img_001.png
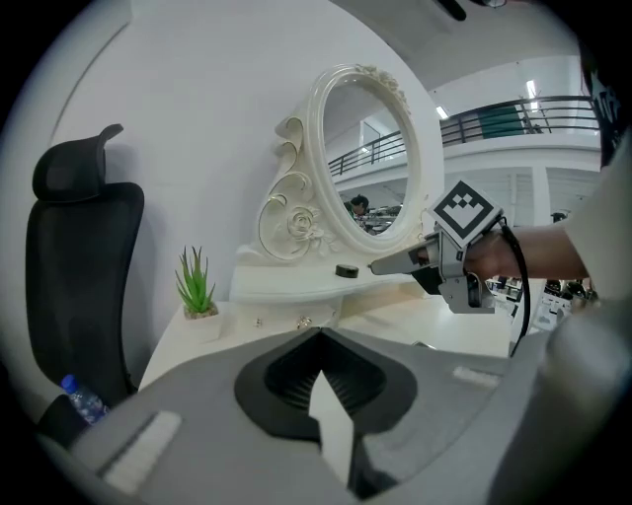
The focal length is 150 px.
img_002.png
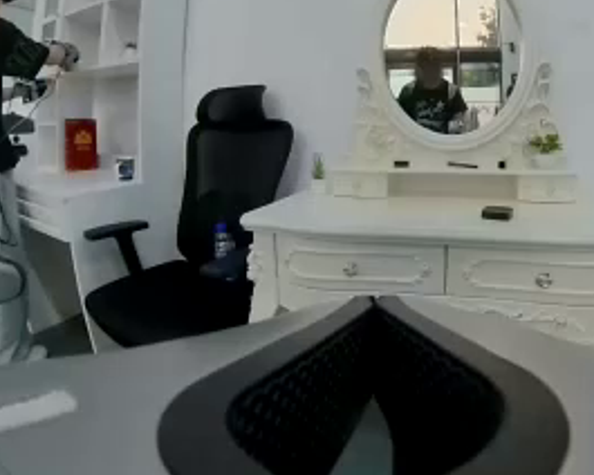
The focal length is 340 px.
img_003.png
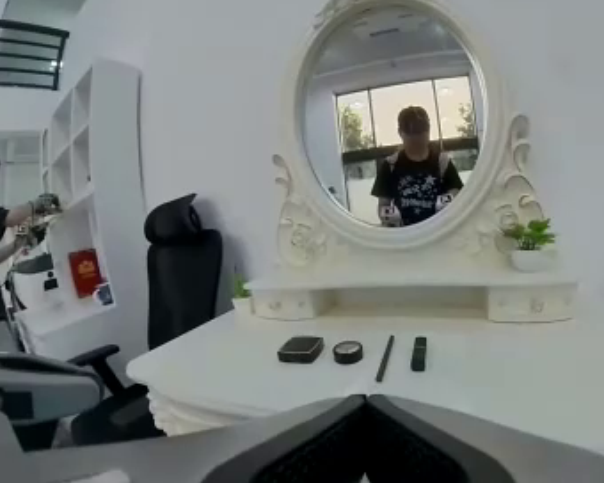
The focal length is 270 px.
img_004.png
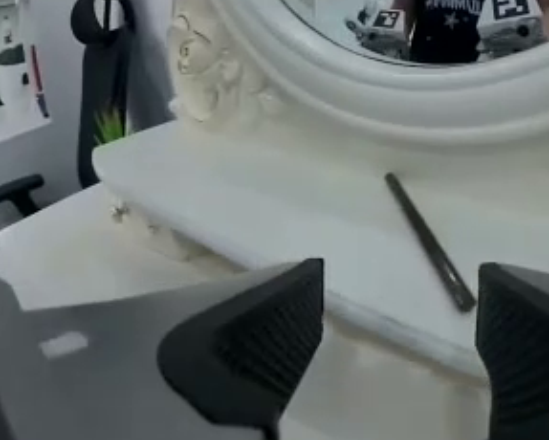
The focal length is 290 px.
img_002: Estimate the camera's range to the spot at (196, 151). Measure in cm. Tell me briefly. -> It's roughly 141.3 cm from the lens.
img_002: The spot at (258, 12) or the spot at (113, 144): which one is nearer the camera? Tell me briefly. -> The closer one is the spot at (258, 12).
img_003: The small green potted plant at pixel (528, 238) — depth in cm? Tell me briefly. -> I'd say 38.1 cm.
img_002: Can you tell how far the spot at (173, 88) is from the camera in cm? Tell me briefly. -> 146.4 cm from the camera.
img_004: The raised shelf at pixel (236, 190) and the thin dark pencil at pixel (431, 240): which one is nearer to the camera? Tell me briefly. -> Pretty sure it's the thin dark pencil.
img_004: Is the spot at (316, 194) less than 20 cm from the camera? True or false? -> False
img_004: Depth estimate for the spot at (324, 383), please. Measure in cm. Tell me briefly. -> The camera is 20.8 cm from the spot at (324, 383).
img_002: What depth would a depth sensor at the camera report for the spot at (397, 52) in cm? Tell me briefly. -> Its depth is about 96.1 cm.
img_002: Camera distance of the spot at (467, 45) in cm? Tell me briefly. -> The depth is 86.2 cm.
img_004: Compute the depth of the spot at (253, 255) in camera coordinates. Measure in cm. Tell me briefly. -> Its depth is about 19.5 cm.
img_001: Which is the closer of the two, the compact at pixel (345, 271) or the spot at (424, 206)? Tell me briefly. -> The compact at pixel (345, 271), by the look of it.
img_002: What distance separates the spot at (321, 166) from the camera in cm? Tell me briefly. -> I'd say 108.3 cm.
